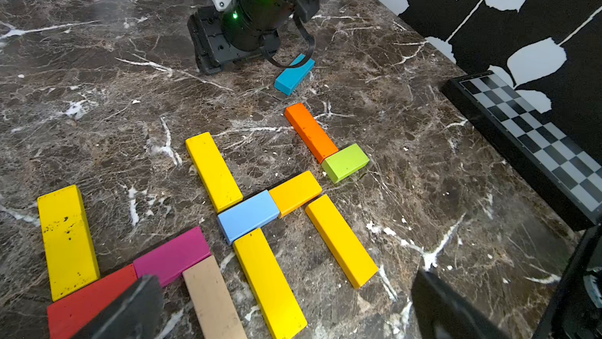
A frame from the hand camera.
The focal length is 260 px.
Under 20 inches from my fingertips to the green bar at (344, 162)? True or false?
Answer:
true
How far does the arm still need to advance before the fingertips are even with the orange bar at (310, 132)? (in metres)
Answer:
0.259
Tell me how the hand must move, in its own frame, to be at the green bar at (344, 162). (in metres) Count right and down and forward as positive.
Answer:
0.081, 0.095, 0.227
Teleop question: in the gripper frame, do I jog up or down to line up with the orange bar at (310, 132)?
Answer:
down
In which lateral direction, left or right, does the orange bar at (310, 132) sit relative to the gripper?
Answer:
right
